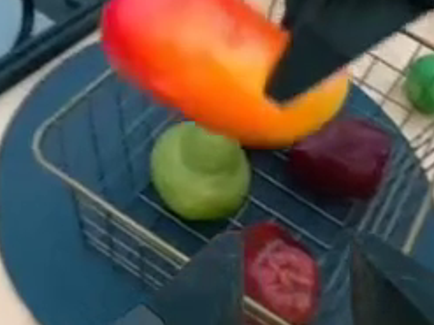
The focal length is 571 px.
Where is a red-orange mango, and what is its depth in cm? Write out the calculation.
Pixel: (211, 55)
Edge pixels: (183, 113), (257, 9)
Size in pixels = √((257 - 183)² + (113 - 9)²) = 128 px
Actual size ≈ 6.4 cm
Depth = focal length × actual size / size in pixels = 571 × 6.4 / 128 = 28.6 cm
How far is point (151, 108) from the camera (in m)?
0.51
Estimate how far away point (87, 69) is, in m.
0.52
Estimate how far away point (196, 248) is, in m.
0.44
